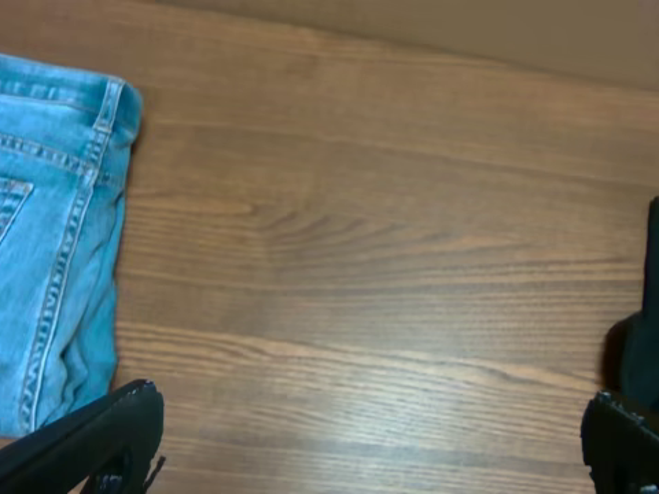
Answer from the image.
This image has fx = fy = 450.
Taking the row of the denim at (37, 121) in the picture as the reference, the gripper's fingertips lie below it.
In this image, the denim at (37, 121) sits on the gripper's left.
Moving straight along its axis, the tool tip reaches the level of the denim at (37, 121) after 0.289 meters.
